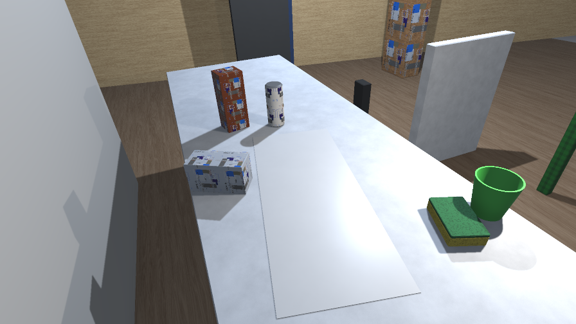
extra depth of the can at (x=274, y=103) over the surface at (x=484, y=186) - 36.2 centimeters
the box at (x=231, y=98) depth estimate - 90.9 centimeters
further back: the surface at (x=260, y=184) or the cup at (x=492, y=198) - The surface at (x=260, y=184)
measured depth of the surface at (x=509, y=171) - 59.5 centimeters
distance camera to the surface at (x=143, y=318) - 110.3 centimeters
